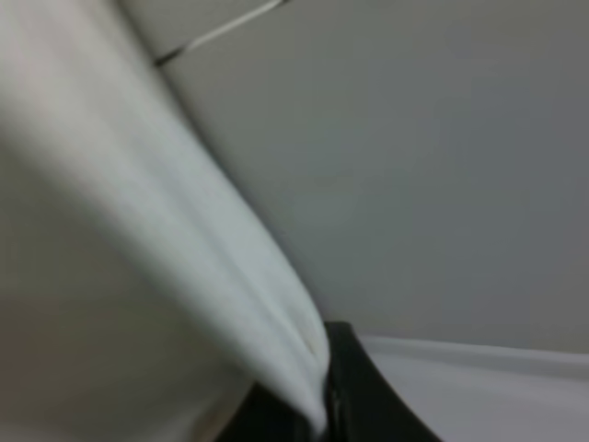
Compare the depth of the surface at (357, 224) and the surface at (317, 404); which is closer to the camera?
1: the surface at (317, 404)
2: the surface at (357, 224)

1: the surface at (317, 404)

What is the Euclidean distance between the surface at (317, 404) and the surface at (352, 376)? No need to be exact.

1 centimeter

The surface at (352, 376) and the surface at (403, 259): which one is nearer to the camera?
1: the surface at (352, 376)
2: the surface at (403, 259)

1: the surface at (352, 376)

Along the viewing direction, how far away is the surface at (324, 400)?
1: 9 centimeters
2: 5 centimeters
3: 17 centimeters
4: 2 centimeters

1: 9 centimeters

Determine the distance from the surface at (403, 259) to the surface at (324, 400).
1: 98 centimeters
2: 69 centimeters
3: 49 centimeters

3: 49 centimeters

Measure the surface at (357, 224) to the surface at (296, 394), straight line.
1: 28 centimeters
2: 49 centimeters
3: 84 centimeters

2: 49 centimeters

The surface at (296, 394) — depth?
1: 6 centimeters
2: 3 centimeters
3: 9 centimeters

3: 9 centimeters

